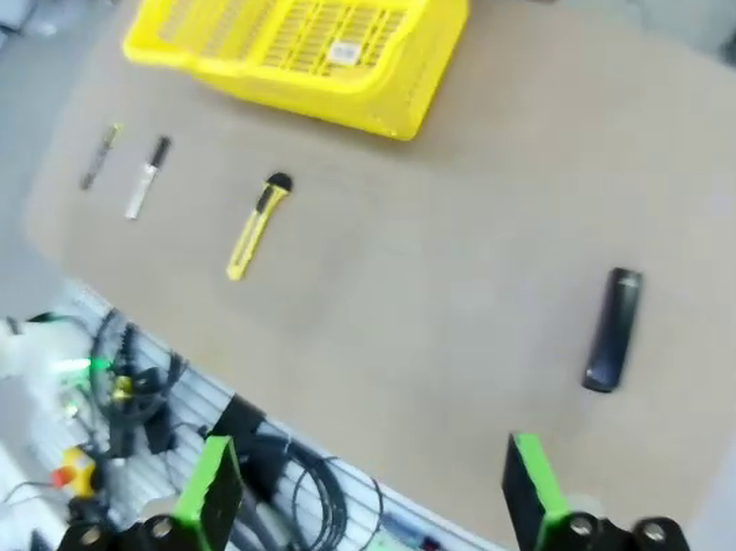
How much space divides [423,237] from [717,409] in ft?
1.20

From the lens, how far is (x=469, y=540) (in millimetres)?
588

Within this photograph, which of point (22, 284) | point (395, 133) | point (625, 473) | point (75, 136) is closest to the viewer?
point (625, 473)

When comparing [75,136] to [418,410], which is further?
[75,136]

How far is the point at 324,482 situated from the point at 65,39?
10.156 ft

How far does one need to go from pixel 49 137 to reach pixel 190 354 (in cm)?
246.5

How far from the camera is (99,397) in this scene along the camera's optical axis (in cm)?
82.0

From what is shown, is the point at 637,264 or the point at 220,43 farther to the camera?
the point at 220,43

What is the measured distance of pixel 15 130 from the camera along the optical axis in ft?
8.13

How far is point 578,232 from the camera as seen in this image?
1.540ft

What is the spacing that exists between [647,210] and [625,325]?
133mm

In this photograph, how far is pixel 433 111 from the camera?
54.2 cm

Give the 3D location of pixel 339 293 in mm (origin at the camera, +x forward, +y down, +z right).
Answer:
(551, 20, -32)

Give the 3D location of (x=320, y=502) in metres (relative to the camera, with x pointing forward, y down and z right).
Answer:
(0.673, 0.337, -0.070)

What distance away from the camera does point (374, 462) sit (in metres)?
0.51

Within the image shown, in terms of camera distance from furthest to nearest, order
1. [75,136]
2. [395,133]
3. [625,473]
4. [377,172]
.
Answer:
[75,136]
[377,172]
[395,133]
[625,473]

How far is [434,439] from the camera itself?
489mm

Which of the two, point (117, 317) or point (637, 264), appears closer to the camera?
point (637, 264)

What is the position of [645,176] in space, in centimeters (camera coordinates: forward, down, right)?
(45.0, -10.6, 29.0)

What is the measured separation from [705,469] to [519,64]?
1.592 feet

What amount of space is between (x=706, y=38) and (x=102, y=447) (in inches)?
80.25

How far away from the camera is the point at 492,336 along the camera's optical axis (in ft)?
1.59

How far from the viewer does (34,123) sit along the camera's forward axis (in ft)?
7.84
